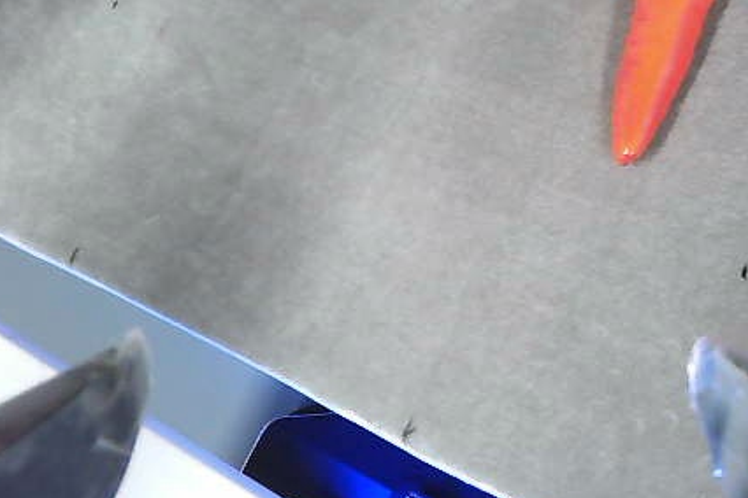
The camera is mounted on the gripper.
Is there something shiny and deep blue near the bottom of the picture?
Yes, a shiny deep blue object shows near the bottom edge.
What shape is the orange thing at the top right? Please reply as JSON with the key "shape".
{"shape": "tapered"}
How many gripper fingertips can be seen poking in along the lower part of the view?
Two fingertips
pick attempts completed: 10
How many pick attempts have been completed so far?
So far, 10 pick attempts have been completed.
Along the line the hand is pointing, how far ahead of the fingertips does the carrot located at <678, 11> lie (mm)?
About 242 mm.
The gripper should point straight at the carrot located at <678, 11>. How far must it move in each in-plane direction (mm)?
112 mm right / 27 mm up.
